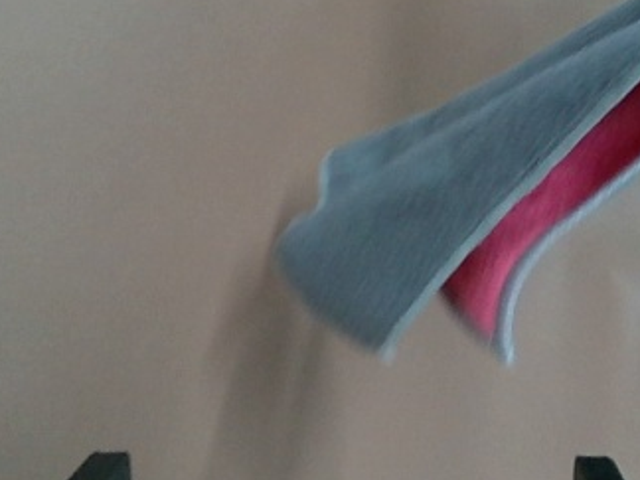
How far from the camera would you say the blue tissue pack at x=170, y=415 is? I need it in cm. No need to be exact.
No blue tissue pack in view, so I can't say.
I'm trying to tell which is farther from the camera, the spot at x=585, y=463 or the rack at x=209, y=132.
The camera can't see the rack from here.
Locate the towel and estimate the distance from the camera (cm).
x=617, y=135, 25cm
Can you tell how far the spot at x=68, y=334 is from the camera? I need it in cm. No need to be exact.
38cm
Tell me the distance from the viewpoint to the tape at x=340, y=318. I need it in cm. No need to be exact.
I can't tell, because I don't see any tape.
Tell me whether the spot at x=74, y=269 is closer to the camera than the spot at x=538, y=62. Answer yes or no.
No
